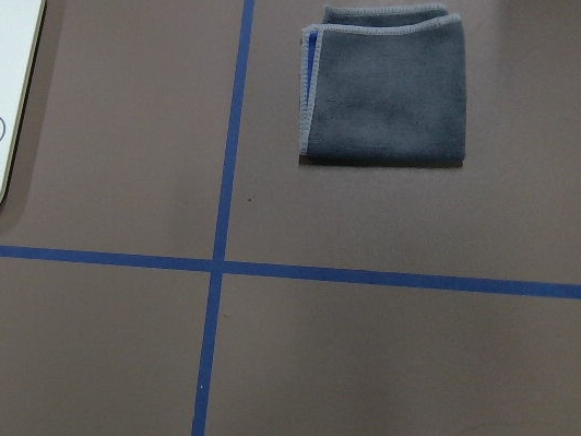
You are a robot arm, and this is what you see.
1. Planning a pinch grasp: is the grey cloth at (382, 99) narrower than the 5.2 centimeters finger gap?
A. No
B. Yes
A. No
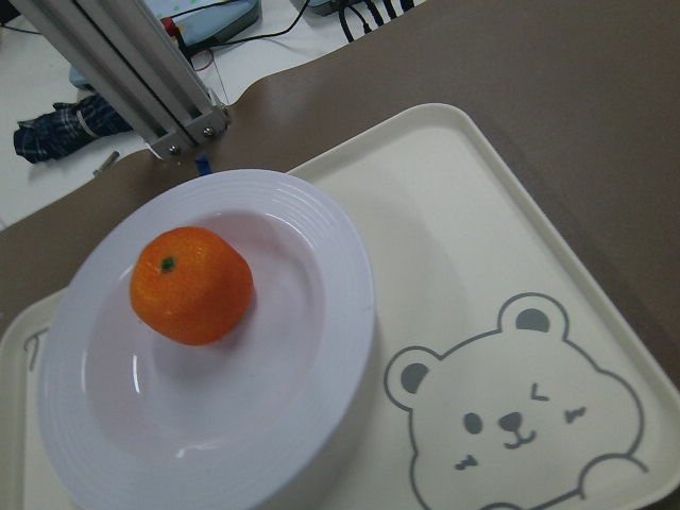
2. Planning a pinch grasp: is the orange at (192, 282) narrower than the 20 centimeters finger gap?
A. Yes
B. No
A. Yes
